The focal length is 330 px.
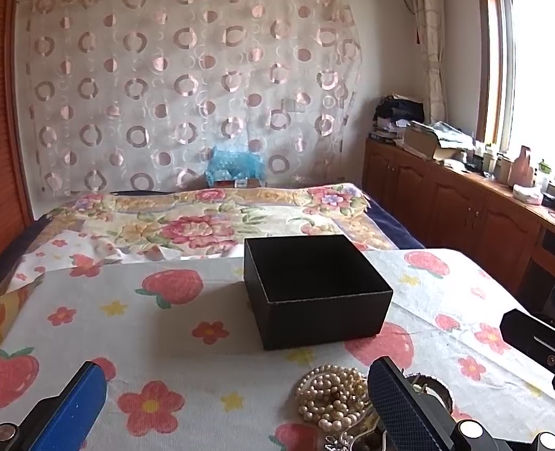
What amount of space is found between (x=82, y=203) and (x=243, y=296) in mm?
1219

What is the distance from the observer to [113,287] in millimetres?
361

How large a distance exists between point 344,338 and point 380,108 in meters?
2.264

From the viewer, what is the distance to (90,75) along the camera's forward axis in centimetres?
168.0

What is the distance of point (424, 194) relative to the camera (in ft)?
5.902

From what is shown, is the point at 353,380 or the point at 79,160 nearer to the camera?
the point at 353,380

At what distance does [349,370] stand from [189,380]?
139 millimetres

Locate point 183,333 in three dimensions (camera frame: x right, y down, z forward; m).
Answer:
(-0.093, 0.107, 0.302)

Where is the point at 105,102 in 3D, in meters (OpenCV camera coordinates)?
(-1.067, -0.828, 1.780)

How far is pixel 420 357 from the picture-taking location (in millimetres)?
292

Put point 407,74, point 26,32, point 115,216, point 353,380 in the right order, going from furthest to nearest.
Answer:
point 407,74 > point 26,32 > point 115,216 > point 353,380

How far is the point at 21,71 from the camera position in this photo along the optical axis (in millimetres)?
1487

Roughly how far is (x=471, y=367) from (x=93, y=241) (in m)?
1.100

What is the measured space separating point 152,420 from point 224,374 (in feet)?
0.251

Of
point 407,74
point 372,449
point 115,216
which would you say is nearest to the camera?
point 372,449

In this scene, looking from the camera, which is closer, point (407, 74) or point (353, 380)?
point (353, 380)

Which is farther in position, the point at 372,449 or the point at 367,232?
the point at 367,232

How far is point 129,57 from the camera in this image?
1.718m

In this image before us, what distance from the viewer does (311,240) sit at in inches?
15.57

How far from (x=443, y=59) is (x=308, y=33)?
3.117ft

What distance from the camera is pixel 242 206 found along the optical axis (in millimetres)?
1396

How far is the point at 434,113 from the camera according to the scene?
6.480ft

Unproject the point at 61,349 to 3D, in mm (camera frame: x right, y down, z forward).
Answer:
(-214, 118, 254)
